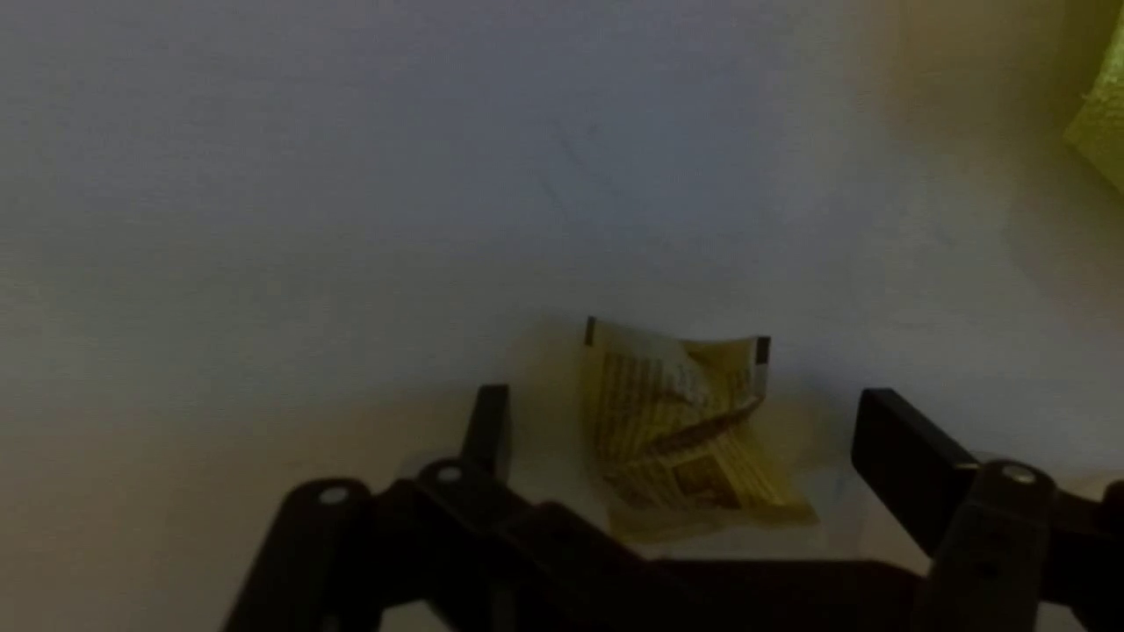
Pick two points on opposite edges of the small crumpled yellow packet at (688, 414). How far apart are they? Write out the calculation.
True size ≈ 4.6 cm
Edges: (679, 340), (704, 531)
Size in the image = √((704 - 679)² + (531 - 340)²) = 193 px
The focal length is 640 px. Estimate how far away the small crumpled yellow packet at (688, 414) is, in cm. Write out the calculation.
Distance = focal length × true size / size in the image = 640 × 4.6 / 193 = 15.3 cm
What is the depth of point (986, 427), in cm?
16.5
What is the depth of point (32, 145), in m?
0.141
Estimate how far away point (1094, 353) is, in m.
0.162
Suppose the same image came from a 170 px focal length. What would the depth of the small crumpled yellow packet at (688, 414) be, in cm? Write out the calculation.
Distance = focal length × true size / size in the image = 170 × 4.6 / 193 = 4.1 cm
